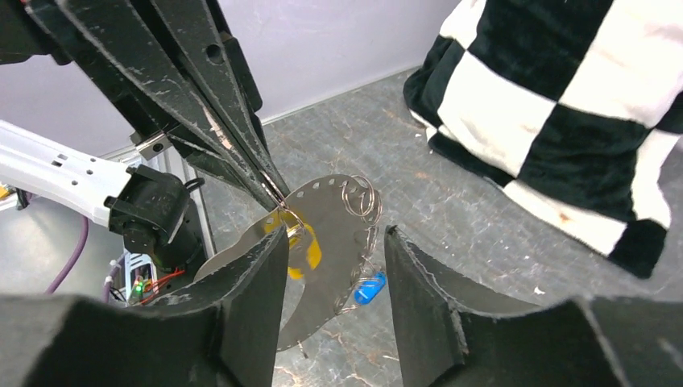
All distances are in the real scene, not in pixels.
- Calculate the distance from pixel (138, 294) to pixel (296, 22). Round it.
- Roughly 54cm in a straight line.
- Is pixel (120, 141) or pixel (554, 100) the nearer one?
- Pixel (554, 100), by the look of it.
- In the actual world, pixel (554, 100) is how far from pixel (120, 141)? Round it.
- Straight line: 75cm.
